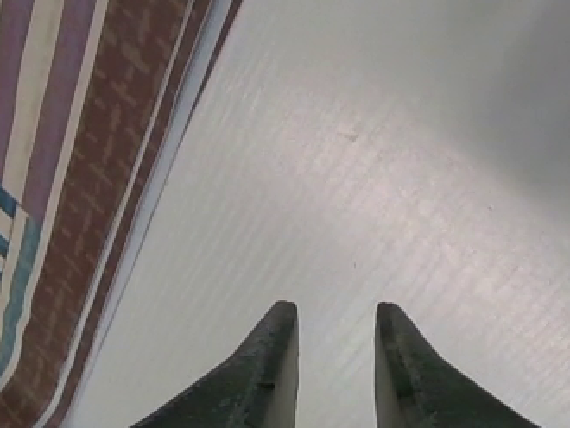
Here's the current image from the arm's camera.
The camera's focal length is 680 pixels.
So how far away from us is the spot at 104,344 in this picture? 29.3 centimeters.
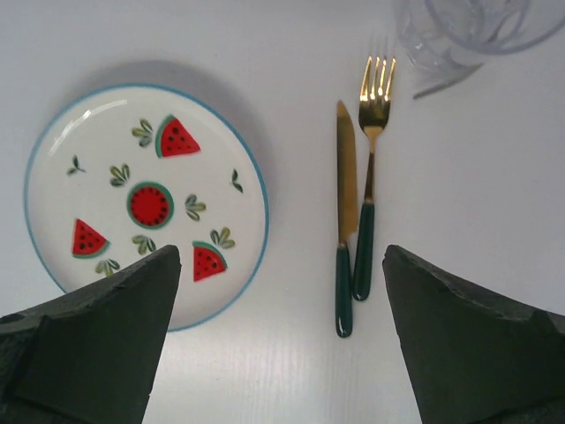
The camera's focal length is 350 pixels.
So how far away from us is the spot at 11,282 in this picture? 32.4 centimeters.
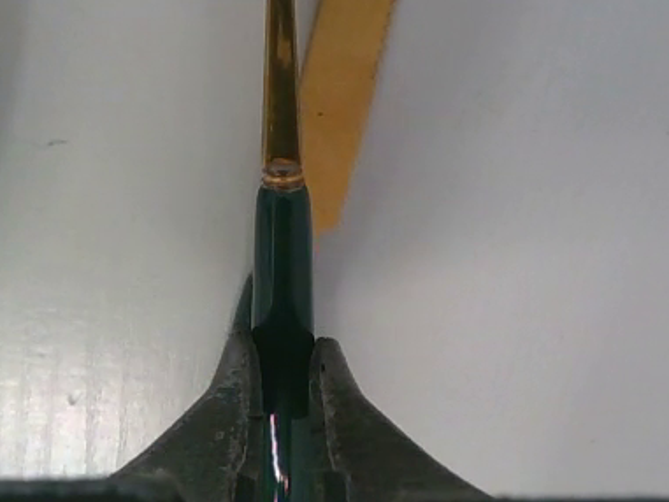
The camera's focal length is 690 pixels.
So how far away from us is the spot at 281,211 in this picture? 12.7 centimeters.
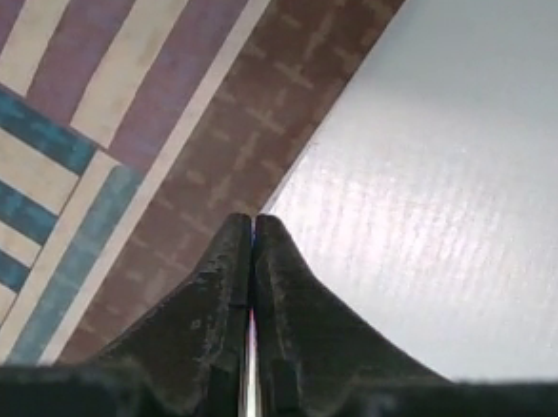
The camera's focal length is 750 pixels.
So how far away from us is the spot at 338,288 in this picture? 21.5 centimeters.
